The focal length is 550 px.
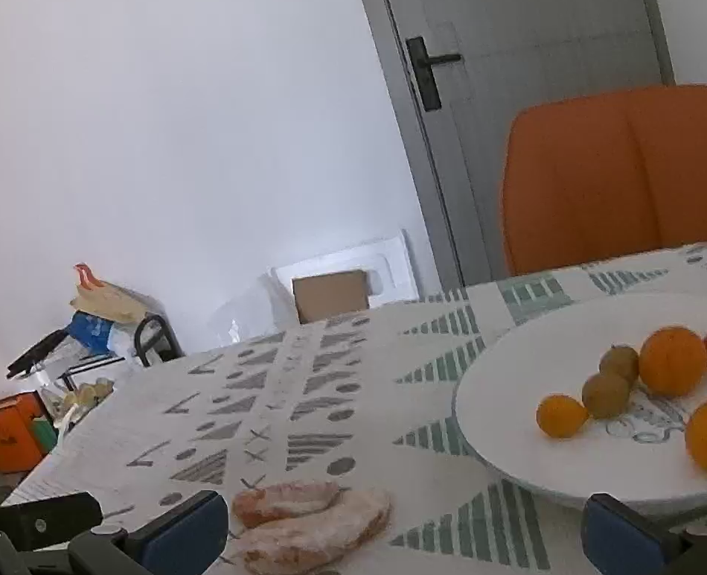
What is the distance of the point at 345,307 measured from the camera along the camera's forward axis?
183.9 cm

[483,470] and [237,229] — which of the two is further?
[237,229]

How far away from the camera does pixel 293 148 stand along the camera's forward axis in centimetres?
177.6

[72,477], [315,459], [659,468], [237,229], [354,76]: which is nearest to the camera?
[659,468]

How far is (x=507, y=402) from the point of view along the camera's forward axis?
1.031 ft

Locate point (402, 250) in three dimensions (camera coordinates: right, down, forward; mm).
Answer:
(156, -120, 1793)

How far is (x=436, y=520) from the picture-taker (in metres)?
0.265

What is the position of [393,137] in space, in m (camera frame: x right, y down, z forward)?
(0.119, -0.475, 1.712)

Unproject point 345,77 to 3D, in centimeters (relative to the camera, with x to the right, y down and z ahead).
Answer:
(-3.4, -66.6, 167.5)

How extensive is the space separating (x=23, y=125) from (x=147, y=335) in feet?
3.340

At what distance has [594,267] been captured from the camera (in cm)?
52.7

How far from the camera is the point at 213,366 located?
1.930 feet

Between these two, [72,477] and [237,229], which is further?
[237,229]

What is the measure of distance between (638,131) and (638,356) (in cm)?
58.9

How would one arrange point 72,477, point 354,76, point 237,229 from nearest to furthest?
point 72,477, point 354,76, point 237,229

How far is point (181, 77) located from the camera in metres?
1.748

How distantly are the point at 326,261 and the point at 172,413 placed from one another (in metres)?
1.369

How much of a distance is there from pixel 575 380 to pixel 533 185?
461 mm

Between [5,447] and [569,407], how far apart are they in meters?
2.711

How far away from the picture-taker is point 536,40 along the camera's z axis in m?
1.532

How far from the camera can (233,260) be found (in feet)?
6.328

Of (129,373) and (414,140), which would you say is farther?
(129,373)

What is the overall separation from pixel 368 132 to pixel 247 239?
1.803 ft
